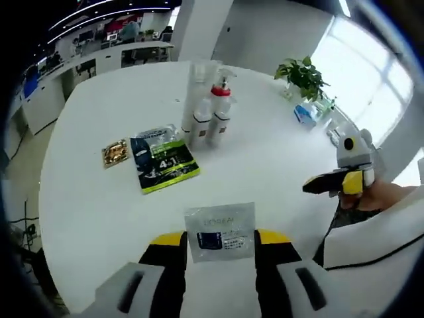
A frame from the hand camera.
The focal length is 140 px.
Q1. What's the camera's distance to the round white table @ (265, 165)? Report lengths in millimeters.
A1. 340 millimeters

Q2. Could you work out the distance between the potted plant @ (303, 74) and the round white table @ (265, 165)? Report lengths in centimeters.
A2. 78.9 centimeters

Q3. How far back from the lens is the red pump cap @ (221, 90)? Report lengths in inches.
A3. 9.4 inches

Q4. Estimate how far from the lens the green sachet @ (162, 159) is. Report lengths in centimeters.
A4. 26.3 centimeters

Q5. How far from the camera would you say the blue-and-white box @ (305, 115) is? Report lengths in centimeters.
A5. 58.0 centimeters

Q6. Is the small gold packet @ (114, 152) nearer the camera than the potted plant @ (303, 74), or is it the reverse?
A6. The small gold packet

